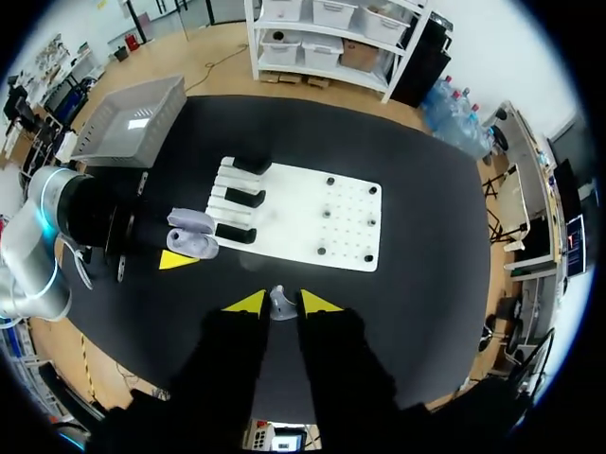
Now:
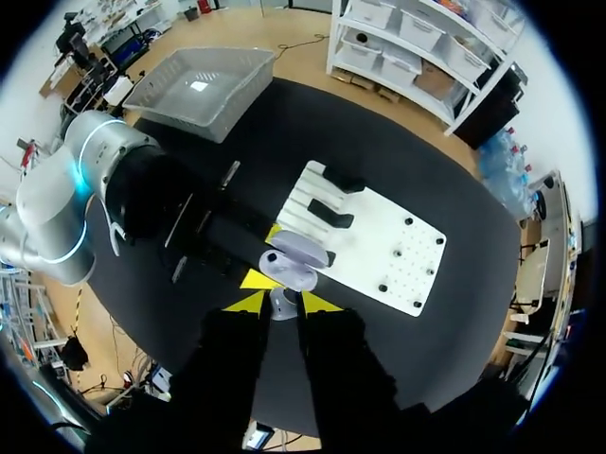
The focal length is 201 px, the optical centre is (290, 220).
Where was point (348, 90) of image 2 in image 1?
[278, 89]
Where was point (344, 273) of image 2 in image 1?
[274, 247]
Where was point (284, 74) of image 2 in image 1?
[212, 91]
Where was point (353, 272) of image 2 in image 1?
[284, 244]
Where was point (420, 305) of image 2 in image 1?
[372, 257]
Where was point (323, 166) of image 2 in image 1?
[232, 158]
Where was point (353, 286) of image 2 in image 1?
[289, 257]
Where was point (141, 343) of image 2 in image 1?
[132, 367]
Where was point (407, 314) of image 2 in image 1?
[360, 271]
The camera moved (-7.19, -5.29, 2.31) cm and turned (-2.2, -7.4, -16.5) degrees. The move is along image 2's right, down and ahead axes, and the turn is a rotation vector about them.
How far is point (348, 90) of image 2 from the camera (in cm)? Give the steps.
Match in image 1: (278, 89)
Lens distortion: too large to triangulate
Depth by eye ~ 128.7 cm
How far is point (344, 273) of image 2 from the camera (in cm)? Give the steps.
Match in image 1: (274, 247)
Lens distortion: small
Corrected for the turn = (274, 247) rotated by (2.2, 7.4, 16.5) degrees = (294, 237)
Parallax in x = 294 - 344 = -50 px
Pixels from centre = 294 - 290 = 4 px
Depth = (focal length * move right - pixels from centre * move ahead) / parallax = (201 * (-7.19) - 4 * 2.31) / (-50) = (-1445.19 - 9.24) / (-50) = -1454.43 / (-50) = 29.1 cm
